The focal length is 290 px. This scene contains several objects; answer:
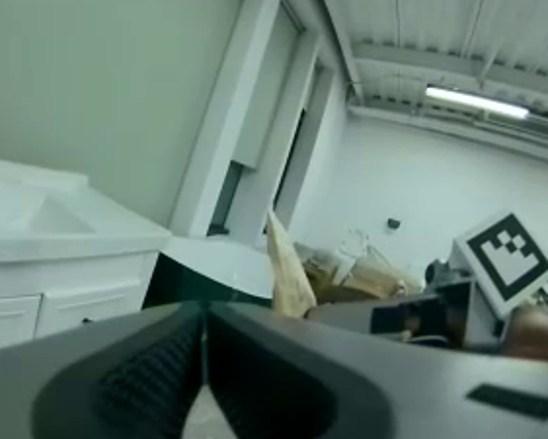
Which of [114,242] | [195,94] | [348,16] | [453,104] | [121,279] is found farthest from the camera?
[453,104]

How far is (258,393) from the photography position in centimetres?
8.8

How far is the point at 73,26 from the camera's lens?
770 millimetres

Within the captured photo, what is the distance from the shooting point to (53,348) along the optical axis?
0.064 meters

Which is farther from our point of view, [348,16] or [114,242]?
[348,16]

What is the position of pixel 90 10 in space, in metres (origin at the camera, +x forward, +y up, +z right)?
(0.803, 0.799, -0.686)

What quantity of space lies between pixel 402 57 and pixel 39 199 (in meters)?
3.475

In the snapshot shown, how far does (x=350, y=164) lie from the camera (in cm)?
432.7

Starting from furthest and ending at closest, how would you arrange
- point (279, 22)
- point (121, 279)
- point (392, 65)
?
1. point (392, 65)
2. point (279, 22)
3. point (121, 279)

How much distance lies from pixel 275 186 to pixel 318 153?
114.2cm

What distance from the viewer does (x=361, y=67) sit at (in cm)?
340.6

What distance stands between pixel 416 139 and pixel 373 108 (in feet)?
2.510

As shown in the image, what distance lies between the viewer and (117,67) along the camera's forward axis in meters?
1.032

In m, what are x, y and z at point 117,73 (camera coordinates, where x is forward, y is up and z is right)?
(1.043, 0.627, -0.664)

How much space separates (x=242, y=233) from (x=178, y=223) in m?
0.973

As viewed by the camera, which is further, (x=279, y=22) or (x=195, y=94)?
(x=279, y=22)

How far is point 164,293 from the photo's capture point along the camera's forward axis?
103.9cm

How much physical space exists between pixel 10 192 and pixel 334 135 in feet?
12.523

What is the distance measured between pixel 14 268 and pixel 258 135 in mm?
2245

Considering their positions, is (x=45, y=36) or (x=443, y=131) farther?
(x=443, y=131)

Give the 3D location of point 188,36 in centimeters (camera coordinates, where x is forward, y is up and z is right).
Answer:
(132.5, 97.8, -43.1)

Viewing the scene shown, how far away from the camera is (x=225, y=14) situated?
5.003ft

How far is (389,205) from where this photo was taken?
13.832ft
